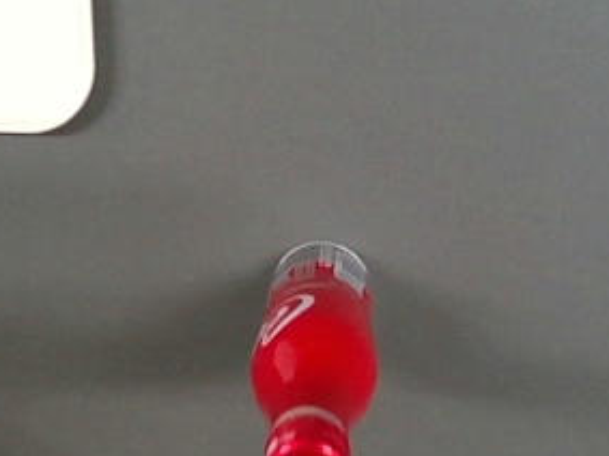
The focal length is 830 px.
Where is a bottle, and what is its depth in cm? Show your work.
Location: (313, 368)
Edge pixels: (252, 375), (375, 375)
Size in pixels = 375 - 252 = 123 px
Actual size ≈ 4.8 cm
Depth = focal length * actual size / size in pixels = 830 * 4.8 / 123 = 32.4 cm
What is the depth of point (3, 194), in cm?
42.9
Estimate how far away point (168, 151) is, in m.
0.420
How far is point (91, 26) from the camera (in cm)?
40.1
